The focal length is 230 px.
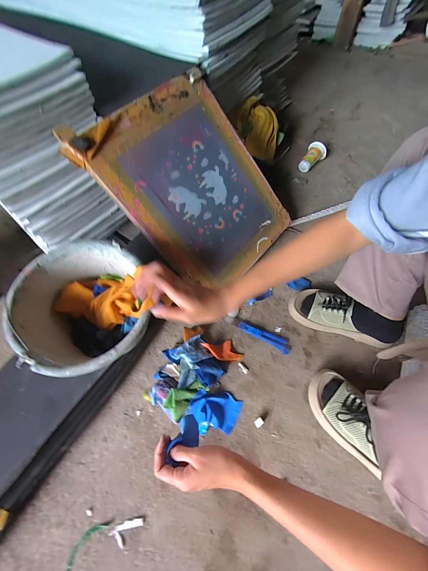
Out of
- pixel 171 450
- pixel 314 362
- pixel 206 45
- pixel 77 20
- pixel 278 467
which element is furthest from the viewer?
pixel 77 20

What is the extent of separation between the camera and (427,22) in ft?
4.642

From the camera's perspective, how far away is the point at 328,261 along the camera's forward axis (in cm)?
32.9

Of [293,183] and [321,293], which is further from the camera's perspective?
[293,183]

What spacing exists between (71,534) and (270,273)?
599 mm

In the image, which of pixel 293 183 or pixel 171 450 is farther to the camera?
pixel 293 183

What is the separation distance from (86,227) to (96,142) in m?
0.236

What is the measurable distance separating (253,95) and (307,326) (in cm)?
82.3

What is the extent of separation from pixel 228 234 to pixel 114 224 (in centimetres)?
35.2

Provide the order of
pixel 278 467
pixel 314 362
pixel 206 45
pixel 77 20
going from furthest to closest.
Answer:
pixel 77 20 → pixel 206 45 → pixel 314 362 → pixel 278 467

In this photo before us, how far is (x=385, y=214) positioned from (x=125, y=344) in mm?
394

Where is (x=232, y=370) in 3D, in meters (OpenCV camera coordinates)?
(0.044, 0.202, 0.547)

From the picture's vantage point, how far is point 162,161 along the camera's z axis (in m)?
0.528

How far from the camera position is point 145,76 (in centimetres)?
87.4

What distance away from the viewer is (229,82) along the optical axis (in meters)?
0.757

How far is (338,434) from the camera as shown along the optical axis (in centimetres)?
45.0

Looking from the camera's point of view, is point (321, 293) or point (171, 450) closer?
point (171, 450)

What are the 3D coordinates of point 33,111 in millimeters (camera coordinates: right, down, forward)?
(-362, -349, 460)

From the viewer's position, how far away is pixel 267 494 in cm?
26.2

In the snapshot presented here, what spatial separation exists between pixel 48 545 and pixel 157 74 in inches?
51.01

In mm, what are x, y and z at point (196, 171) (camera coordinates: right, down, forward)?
(-43, -283, 569)

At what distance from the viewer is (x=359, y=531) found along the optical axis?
0.229 m

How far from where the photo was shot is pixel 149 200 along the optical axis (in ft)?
1.700
